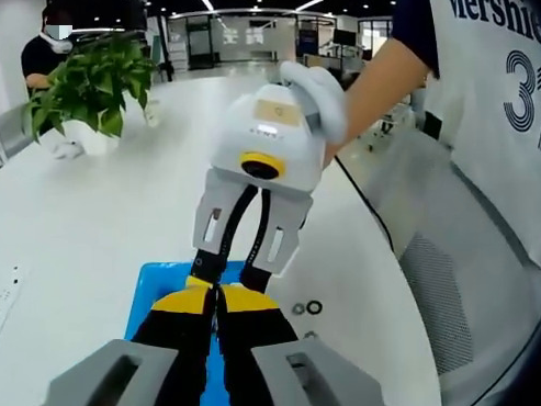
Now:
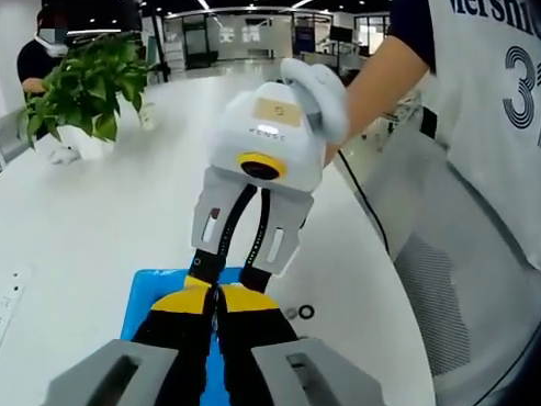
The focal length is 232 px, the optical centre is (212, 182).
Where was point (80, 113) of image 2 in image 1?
[86, 108]
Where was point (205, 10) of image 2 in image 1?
[210, 11]
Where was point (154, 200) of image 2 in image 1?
[159, 196]
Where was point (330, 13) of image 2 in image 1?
[334, 16]
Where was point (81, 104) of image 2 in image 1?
[87, 100]
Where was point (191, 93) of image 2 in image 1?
[194, 93]
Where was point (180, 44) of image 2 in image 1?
[184, 44]
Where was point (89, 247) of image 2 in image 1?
[92, 242]
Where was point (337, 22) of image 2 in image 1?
[341, 25]
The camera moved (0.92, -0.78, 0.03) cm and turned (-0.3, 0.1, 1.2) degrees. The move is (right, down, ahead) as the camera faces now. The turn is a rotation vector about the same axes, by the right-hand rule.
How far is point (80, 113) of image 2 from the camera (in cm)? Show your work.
Match in image 1: (86, 108)
Lens distortion: too large to triangulate
Estimated depth: about 46.5 cm
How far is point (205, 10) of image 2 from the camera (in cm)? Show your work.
Match in image 1: (210, 11)
Lens distortion: too large to triangulate
Estimated depth: about 497.0 cm
